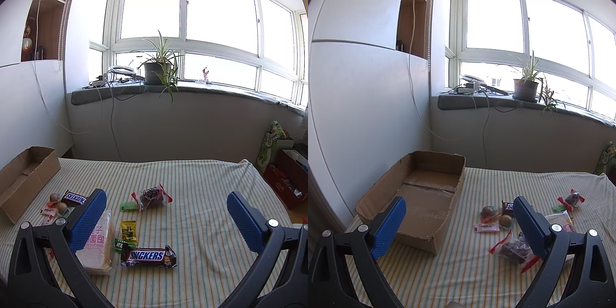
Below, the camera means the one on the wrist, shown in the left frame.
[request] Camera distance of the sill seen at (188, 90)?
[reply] 24.4 inches
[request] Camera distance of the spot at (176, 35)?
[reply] 40.7 inches
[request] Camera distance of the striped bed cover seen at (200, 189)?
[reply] 12.4 inches
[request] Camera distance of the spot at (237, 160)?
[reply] 31.0 inches
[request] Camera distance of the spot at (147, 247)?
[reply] 8.0 inches
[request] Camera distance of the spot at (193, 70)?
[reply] 47.3 inches
